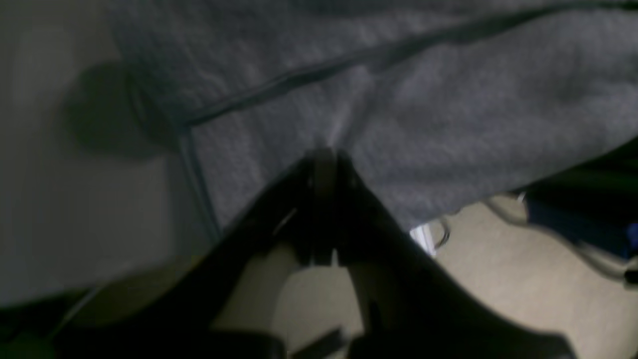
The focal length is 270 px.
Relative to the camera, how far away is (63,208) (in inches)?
4.29

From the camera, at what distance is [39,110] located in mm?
100

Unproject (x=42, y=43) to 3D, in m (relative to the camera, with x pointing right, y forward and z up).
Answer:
(-0.101, 0.095, 0.050)

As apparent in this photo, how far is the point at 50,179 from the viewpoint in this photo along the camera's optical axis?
0.11 m

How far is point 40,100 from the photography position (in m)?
0.10

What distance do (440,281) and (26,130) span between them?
150 mm

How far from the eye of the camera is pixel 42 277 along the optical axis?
113 millimetres

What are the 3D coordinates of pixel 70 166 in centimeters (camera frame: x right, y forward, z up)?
(-10.3, 10.8, 0.6)

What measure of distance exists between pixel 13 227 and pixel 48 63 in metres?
0.07

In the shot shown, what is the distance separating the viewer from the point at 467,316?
1.94 inches

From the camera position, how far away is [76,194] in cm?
11.0

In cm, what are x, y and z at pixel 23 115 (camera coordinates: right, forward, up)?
(-11.3, 9.9, 2.5)

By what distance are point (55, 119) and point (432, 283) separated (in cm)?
14.3

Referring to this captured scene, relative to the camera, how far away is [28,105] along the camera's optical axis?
3.88 inches

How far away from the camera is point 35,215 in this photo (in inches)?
4.20

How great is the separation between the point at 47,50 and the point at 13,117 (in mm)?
28

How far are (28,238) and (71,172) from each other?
3.2cm

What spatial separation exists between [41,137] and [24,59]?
2.8 centimetres
